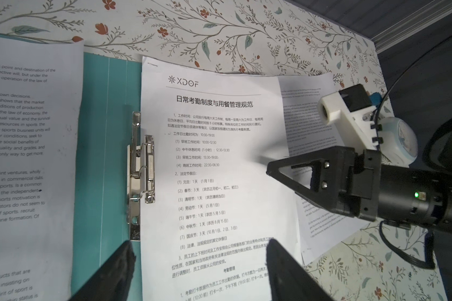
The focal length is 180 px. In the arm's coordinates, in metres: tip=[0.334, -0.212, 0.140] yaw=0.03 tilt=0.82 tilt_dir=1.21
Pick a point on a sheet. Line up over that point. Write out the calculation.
Sheet: at (12, 83)
Going straight down, the gripper lands at: (156, 225)
Offset right in the image ≈ -0.151 m
Offset up in the image ≈ 0.133 m
Image right, in the arm's axes = (cos(yaw), sin(yaw)) = (cos(0.03), sin(0.03)) = (1.000, 0.030)
Image up, in the arm's axes = (-sin(yaw), cos(yaw)) = (-0.030, 1.000)
Move = offset right · image right + offset up · image up = -0.151 · (1.000, 0.030) + 0.133 · (-0.030, 1.000) = (-0.155, 0.128) m
Target = tip + move = (0.334, -0.212) + (-0.155, 0.128) = (0.179, -0.084) m
Length of the move = √((-0.155)² + 0.128²) = 0.201 m
Lined up already (within 0.02 m)? 0.201 ≥ 0.02, so no
